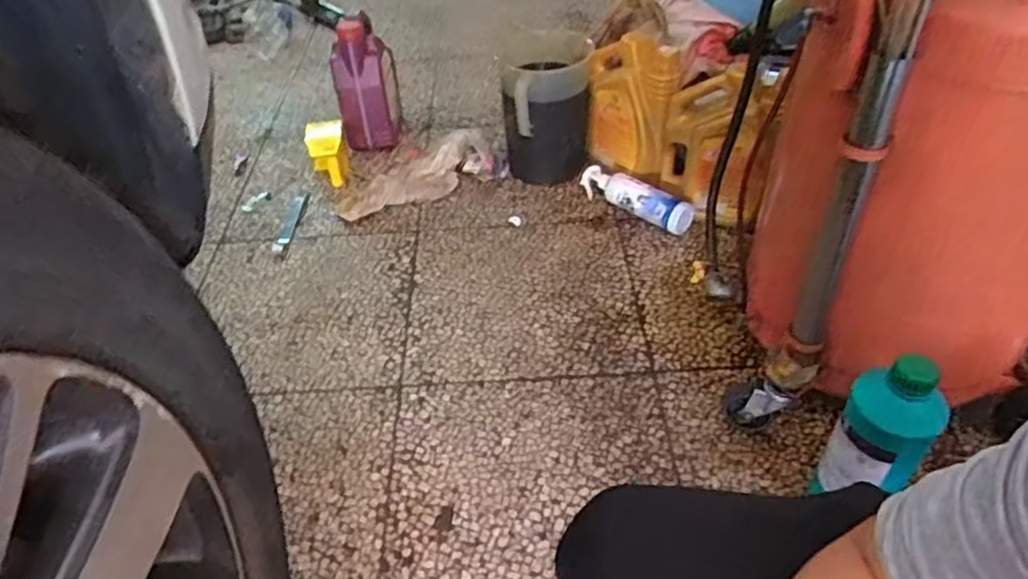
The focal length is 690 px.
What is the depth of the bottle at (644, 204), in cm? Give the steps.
Edge pixels: (581, 174), (692, 222)
Physical span ≈ 23.8 cm
Span in the image = sqrt((692 - 581)^2 + (222 - 174)^2) = 121 px
Depth = focal length * physical span / span in the image = 690 * 23.8 / 121 = 135.7 cm
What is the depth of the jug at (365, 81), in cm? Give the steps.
Edge pixels: (351, 14), (381, 150)
Physical span ≈ 30.6 cm
Span in the image = sqrt((381 - 351)^2 + (150 - 14)^2) = 139 px
Depth = focal length * physical span / span in the image = 690 * 30.6 / 139 = 151.9 cm
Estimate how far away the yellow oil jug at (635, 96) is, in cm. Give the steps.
Edge pixels: (644, 33), (614, 168)
Physical span ≈ 27.7 cm
Span in the image = sqrt((644 - 614)^2 + (168 - 33)^2) = 138 px
Depth = focal length * physical span / span in the image = 690 * 27.7 / 138 = 138.5 cm
